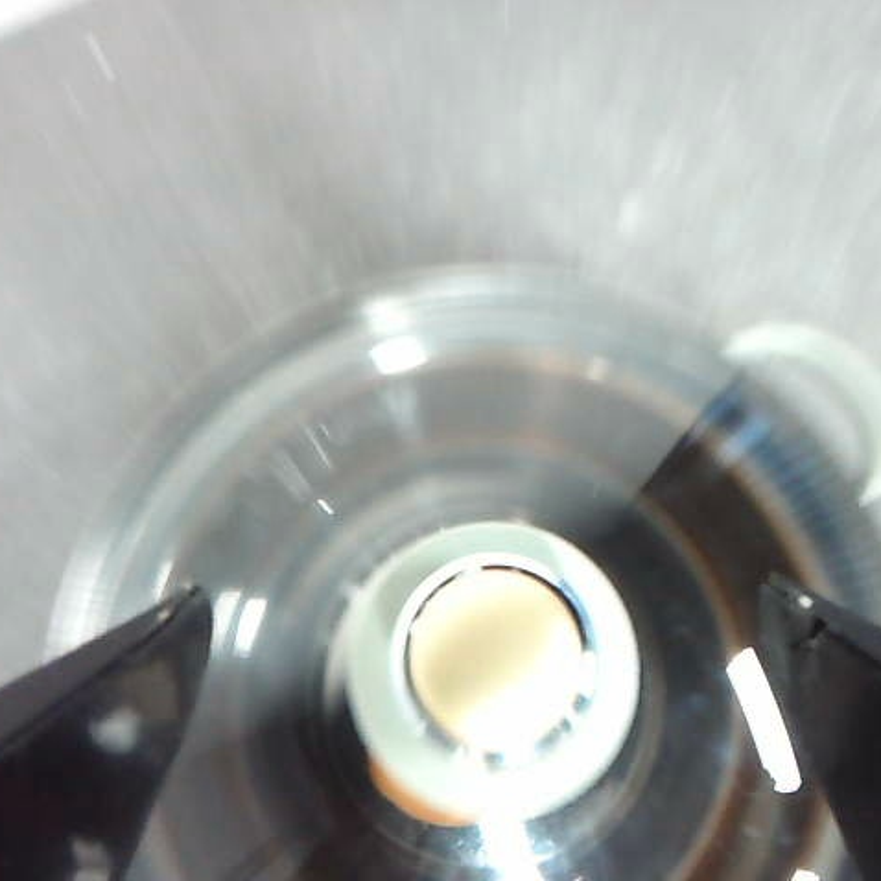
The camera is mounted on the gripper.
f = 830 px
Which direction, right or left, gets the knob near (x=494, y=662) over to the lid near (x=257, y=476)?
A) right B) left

B)

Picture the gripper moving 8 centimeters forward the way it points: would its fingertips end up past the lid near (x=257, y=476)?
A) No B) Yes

A)

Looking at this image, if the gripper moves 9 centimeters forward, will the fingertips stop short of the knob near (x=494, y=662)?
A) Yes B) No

B)

